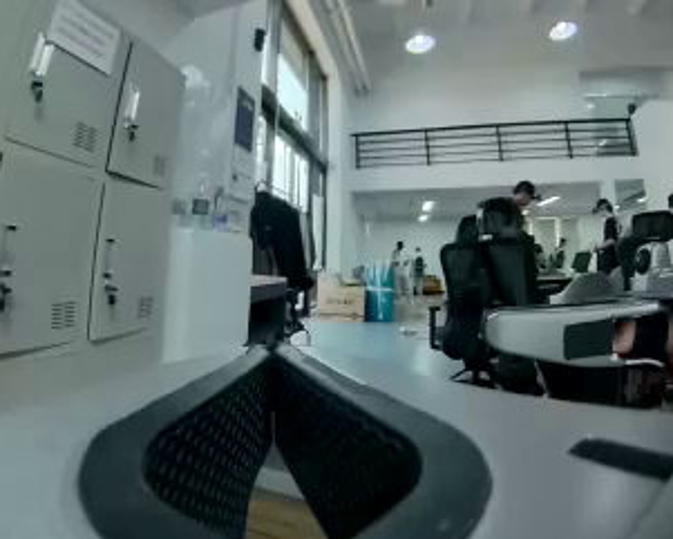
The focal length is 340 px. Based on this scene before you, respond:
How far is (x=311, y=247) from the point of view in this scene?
3.190m

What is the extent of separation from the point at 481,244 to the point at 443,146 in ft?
15.890

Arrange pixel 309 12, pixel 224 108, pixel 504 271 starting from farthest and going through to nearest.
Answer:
pixel 309 12 → pixel 504 271 → pixel 224 108

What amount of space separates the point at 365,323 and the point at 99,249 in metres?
4.053

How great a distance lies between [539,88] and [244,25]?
5784 mm

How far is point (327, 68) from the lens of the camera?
546.0 cm

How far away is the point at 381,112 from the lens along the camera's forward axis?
601.1 cm

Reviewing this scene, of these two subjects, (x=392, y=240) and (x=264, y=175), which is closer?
(x=264, y=175)

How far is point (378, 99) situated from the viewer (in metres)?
5.989

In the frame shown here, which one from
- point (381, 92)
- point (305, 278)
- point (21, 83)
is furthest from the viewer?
point (381, 92)

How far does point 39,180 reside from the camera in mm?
548

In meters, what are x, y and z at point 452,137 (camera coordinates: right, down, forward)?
(2.219, -2.313, 5.940)

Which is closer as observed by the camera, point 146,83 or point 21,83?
point 21,83

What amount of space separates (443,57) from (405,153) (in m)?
1.989

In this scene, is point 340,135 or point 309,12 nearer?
point 309,12

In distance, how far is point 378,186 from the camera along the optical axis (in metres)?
6.144

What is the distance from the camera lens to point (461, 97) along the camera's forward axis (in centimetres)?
574.6

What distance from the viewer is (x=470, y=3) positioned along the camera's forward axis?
13.722 feet

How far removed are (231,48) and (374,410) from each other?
268.1cm

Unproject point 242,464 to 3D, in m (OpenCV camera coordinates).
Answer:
(-0.025, 0.059, 0.096)

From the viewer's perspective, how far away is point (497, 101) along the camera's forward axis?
5.648 meters

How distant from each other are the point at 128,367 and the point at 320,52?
573.2 centimetres

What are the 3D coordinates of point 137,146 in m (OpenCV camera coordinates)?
(-0.579, -0.344, 0.827)
